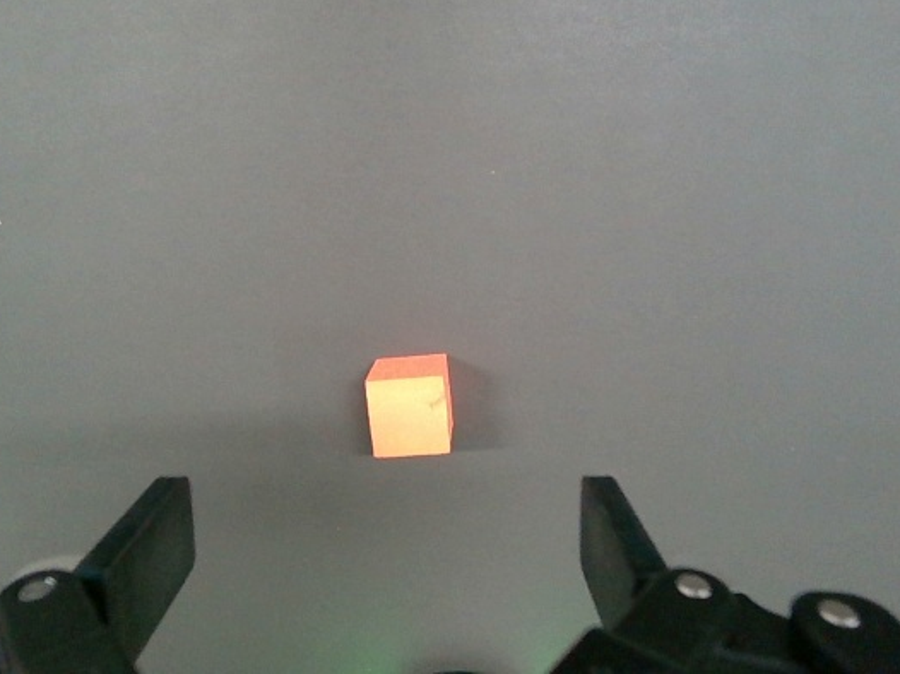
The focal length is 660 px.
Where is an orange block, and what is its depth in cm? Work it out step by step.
Location: (408, 404)
Opposite edges: (405, 356), (414, 456)
Span in the image = sqrt((414 - 405)**2 + (456 - 356)**2) = 100 px
Physical span ~ 8.2 cm
Depth = focal length * physical span / span in the image = 660 * 8.2 / 100 = 54.1 cm
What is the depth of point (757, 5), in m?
0.50
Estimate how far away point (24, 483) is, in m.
0.61
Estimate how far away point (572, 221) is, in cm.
53.5
